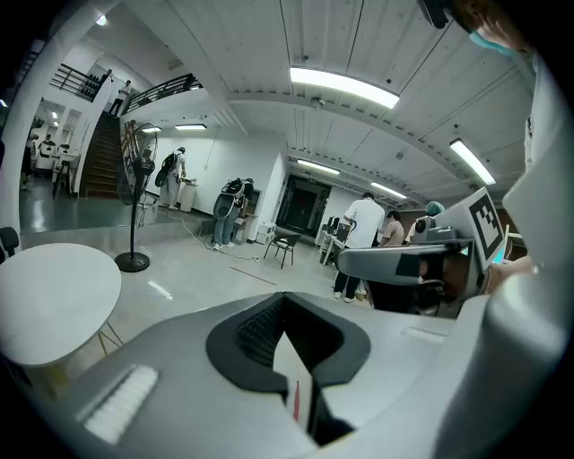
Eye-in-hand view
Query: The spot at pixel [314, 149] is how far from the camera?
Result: Around 3.414 m.
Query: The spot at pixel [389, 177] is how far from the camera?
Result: Around 3.369 m.
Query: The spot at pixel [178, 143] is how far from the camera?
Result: Around 3.239 m.
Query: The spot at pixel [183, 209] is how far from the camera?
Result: Around 2.979 m.
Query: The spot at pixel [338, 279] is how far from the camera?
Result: Around 1.928 m.
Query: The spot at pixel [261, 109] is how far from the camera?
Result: Around 2.224 m.
